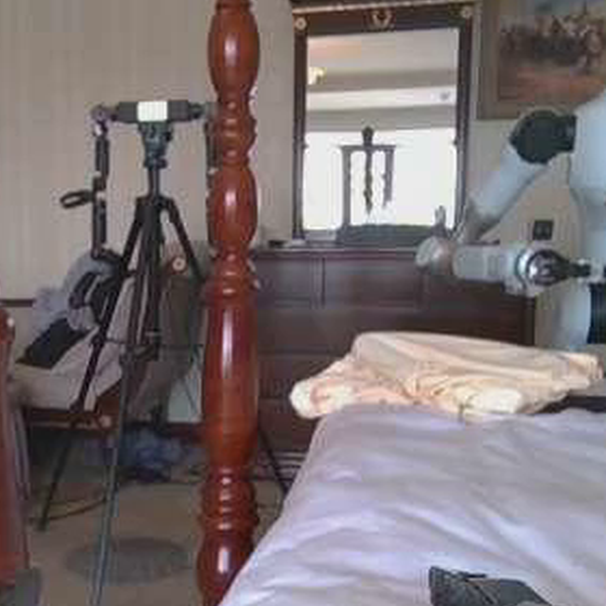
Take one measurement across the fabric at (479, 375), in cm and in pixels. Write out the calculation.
Physical size ≈ 46.8 cm
Edges: (319, 375), (600, 375)
Size in the image = 600 - 319 = 281 px
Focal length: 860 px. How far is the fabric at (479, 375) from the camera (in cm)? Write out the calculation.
Depth = focal length · physical size / size in the image = 860 · 46.8 / 281 = 143.2 cm
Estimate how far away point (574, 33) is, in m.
3.279
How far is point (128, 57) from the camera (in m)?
3.712
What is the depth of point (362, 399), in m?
1.419
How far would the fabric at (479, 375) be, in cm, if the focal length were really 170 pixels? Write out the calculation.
Depth = focal length · physical size / size in the image = 170 · 46.8 / 281 = 28.3 cm
